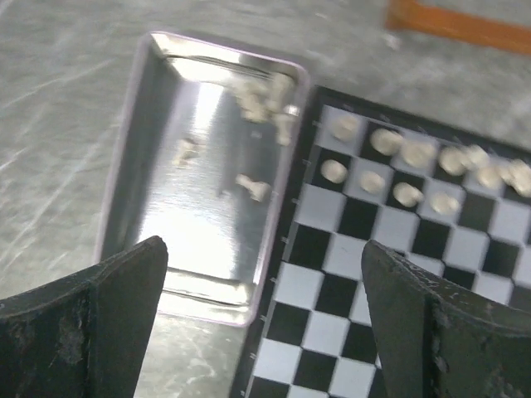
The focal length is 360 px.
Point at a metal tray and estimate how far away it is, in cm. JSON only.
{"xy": [177, 198], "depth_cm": 29.3}
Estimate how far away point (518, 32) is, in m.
0.29
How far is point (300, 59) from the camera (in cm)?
30.0
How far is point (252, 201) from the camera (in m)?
0.30
